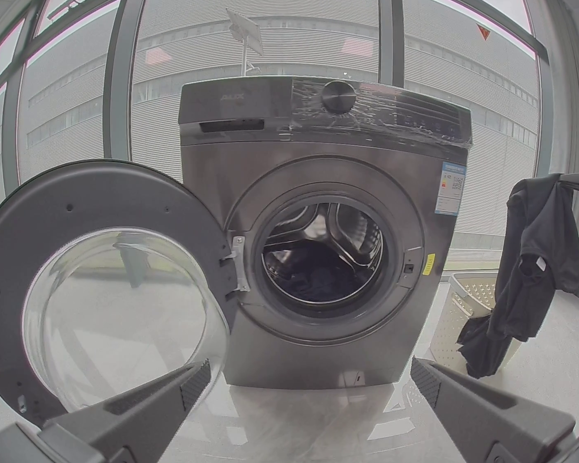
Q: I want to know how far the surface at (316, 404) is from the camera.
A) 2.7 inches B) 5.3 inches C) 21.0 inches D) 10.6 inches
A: C)
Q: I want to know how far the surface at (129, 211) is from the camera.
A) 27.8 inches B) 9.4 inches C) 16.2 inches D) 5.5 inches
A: B)
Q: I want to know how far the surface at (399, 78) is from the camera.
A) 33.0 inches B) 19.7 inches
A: A)
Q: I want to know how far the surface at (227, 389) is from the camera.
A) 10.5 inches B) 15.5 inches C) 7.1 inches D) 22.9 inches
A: D)
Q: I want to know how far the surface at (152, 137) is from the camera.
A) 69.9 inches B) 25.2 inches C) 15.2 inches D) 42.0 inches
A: D)
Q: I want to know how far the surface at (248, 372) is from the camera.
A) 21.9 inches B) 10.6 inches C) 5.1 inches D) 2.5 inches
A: A)
